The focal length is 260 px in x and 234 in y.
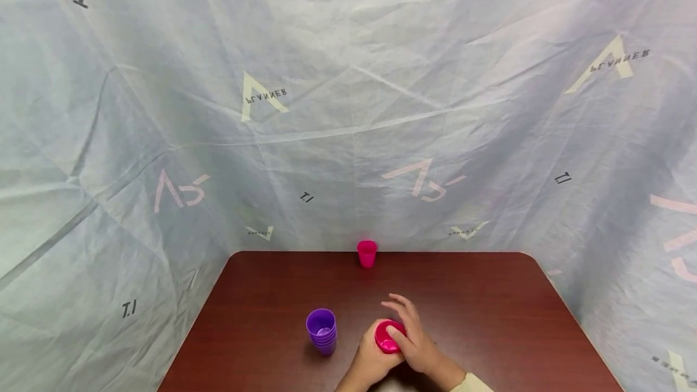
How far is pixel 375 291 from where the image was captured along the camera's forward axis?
0.76 metres

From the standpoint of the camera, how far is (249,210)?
0.75 m

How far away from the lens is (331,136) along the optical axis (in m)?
0.52

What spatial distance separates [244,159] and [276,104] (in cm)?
17.6

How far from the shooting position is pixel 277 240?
85.9 cm

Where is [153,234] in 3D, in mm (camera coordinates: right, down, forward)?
(-402, 89, 534)

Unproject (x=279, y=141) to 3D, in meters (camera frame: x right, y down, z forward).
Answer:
(-0.142, -0.124, 0.534)

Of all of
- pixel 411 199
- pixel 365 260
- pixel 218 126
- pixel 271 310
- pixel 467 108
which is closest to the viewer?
pixel 467 108

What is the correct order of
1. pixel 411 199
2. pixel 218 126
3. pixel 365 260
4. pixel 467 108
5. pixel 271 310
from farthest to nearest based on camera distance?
pixel 365 260
pixel 271 310
pixel 411 199
pixel 218 126
pixel 467 108

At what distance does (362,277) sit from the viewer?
0.81 meters

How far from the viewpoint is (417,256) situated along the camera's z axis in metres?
0.88

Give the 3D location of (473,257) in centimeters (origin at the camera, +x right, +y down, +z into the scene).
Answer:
(41.7, 22.9, 86.9)

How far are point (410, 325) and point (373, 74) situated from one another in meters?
0.53

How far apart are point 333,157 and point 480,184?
36.6 centimetres

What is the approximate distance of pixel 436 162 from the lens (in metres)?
0.56

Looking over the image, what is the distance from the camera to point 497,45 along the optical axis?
41.8 centimetres

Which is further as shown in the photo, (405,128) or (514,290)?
(514,290)

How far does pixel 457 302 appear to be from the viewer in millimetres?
716

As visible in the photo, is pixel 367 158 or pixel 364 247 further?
pixel 364 247

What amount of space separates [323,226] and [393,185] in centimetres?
26.8

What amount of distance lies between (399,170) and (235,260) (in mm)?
671

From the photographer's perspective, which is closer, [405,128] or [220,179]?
[405,128]

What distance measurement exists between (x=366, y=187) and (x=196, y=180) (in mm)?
433
